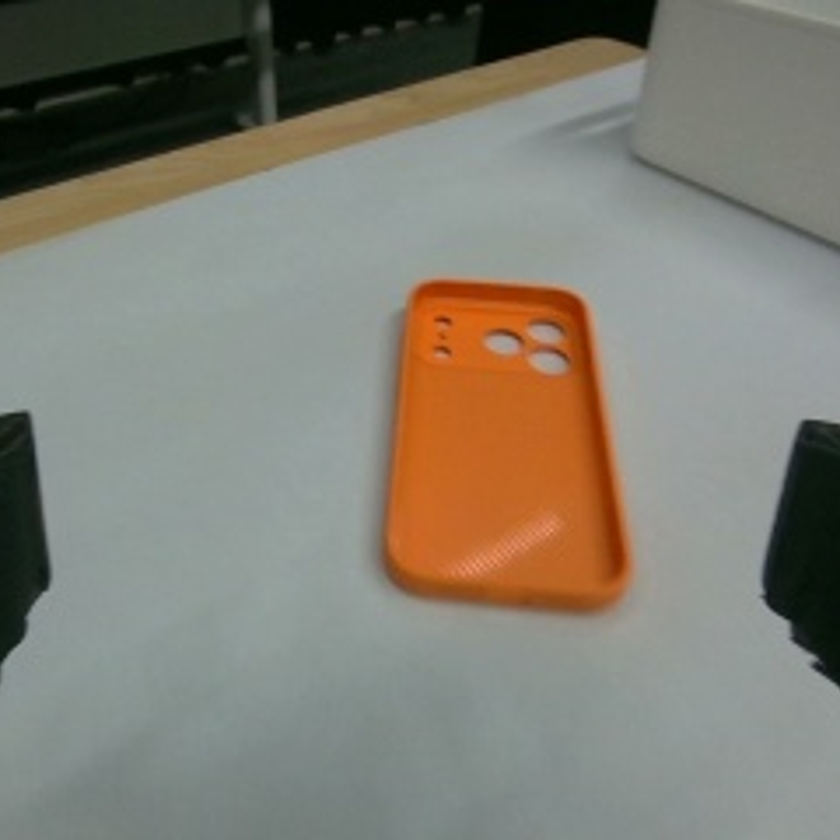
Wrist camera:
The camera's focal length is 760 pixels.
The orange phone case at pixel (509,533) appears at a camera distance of 25 centimeters.
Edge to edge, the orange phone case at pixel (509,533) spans 8 centimeters.
